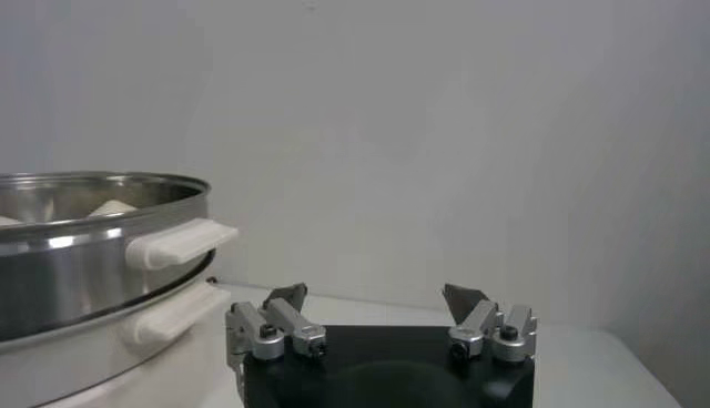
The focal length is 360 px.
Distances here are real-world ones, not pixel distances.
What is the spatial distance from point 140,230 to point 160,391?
0.153 meters

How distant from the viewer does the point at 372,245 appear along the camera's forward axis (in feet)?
1.934

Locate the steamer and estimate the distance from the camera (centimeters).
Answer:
[66, 266], 24.0 centimeters

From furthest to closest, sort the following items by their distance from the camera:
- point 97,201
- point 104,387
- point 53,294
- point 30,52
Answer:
point 30,52 > point 97,201 > point 104,387 > point 53,294

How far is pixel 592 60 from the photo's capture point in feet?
1.543

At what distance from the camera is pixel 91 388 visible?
27.3 centimetres

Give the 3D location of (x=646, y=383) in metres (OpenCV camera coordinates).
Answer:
(0.348, 0.215, 0.437)

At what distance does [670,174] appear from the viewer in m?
0.478

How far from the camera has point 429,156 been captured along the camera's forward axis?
1.777 ft

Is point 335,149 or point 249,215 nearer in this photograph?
point 335,149

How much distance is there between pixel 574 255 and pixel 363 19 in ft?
1.511

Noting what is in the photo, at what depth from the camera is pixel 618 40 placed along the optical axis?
460mm

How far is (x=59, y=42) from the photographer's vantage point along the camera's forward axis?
64.8 cm

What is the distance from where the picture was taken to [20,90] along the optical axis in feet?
2.259

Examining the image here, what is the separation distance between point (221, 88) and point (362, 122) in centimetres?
24.4

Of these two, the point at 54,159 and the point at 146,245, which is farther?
the point at 54,159

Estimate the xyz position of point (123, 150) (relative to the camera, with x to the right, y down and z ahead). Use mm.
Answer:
(-432, -102, 662)

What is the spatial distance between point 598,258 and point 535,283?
0.093m
